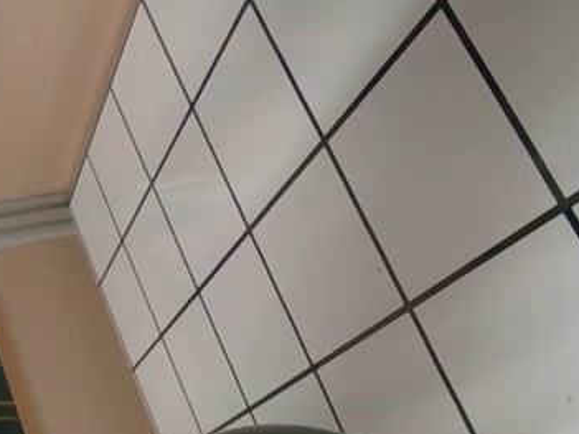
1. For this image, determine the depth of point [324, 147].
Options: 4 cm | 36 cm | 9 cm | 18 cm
36 cm
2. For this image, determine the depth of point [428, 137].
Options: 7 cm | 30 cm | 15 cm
30 cm
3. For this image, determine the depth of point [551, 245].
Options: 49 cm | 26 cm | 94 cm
26 cm
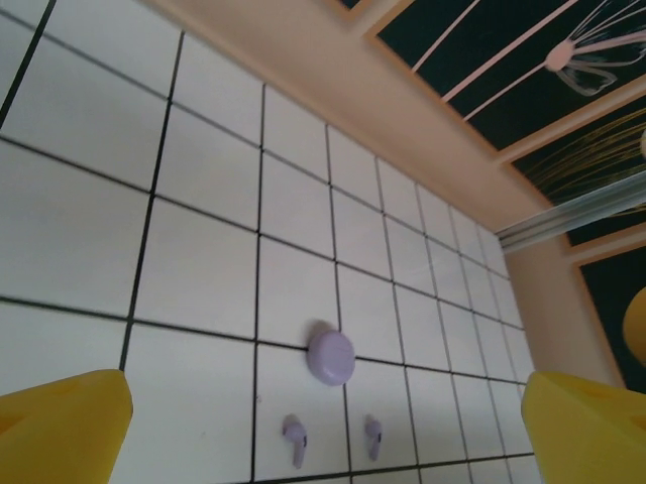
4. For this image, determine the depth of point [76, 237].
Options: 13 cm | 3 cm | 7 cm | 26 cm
26 cm
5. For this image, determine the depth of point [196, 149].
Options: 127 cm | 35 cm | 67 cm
35 cm
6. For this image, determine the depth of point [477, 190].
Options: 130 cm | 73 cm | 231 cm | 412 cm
73 cm
